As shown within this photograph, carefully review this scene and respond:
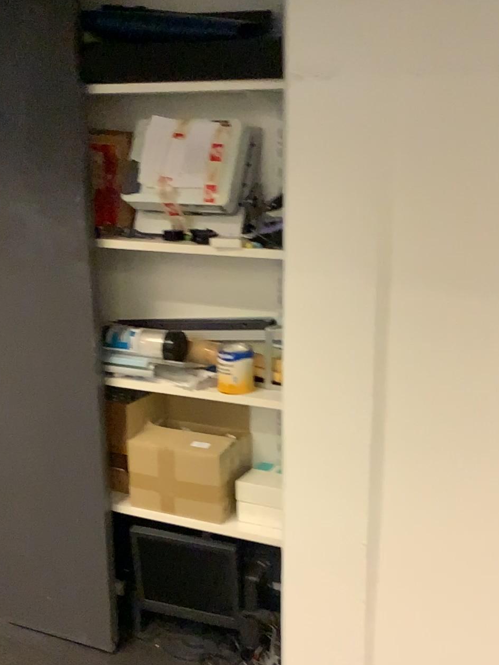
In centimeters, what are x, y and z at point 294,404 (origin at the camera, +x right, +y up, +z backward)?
(11, -17, -203)

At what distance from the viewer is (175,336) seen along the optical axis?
2520 mm

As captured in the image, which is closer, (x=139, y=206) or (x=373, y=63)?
(x=373, y=63)

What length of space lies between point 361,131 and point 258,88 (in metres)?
0.35

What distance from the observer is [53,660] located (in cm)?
255

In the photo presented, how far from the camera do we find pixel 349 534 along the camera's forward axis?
6.65 feet

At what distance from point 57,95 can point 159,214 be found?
397mm

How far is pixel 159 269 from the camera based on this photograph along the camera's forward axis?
2564mm

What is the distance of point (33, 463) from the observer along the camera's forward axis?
8.32 ft

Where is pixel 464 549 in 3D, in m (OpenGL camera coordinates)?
(0.50, -0.51, -1.94)

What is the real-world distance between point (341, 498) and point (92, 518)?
84cm

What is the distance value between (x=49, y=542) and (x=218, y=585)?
55 centimetres

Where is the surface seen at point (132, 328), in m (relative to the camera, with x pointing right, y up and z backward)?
(-0.36, 0.01, -2.62)

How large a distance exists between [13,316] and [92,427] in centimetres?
39

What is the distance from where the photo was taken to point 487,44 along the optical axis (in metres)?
1.69

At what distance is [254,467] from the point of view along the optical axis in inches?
92.9

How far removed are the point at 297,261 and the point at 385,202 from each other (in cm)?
24

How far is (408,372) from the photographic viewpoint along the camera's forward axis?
191cm

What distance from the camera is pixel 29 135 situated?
7.49 ft
